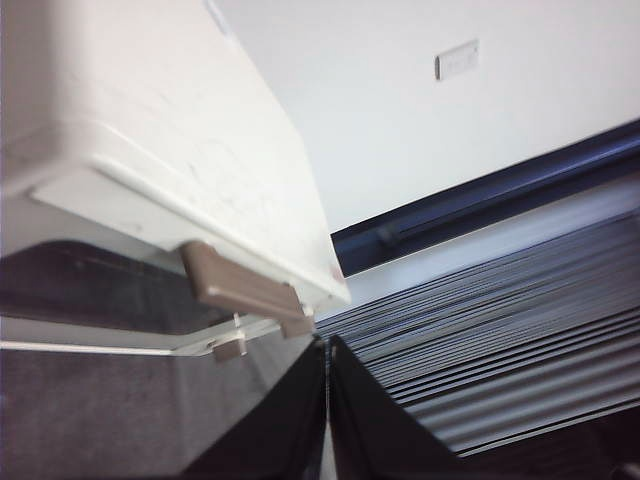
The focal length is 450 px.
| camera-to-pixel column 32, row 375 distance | 32.3 centimeters |
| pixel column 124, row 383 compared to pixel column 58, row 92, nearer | pixel column 58, row 92 |
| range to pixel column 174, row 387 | 48.1 centimeters |
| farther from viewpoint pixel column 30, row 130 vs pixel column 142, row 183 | pixel column 142, row 183 |
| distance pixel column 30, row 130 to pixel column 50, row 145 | 0.9 centimeters |
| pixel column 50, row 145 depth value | 13.1 centimeters |
